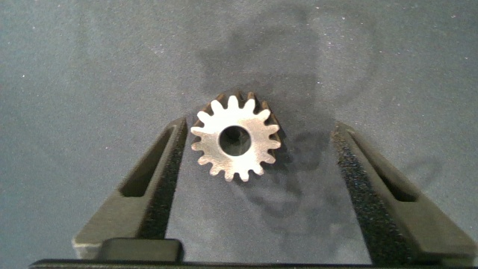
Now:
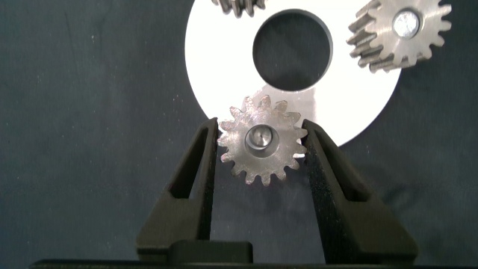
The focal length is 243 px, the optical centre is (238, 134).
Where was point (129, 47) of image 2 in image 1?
out of view
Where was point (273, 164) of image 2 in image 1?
moved
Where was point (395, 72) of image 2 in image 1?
out of view
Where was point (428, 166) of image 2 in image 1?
out of view
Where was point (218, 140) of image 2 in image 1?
on the gripper
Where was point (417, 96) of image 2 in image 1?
out of view
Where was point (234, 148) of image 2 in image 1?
moved
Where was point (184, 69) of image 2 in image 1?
out of view
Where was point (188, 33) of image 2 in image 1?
out of view
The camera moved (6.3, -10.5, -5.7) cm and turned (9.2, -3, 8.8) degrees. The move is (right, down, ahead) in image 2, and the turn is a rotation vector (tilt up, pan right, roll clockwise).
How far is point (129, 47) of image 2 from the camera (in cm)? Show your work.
In image 1: out of view, so can't triangulate
Depth by eye ≈ 16.2 cm
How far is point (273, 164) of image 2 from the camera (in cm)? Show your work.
In image 1: it moved, so can't triangulate
Depth by eye ≈ 11.2 cm
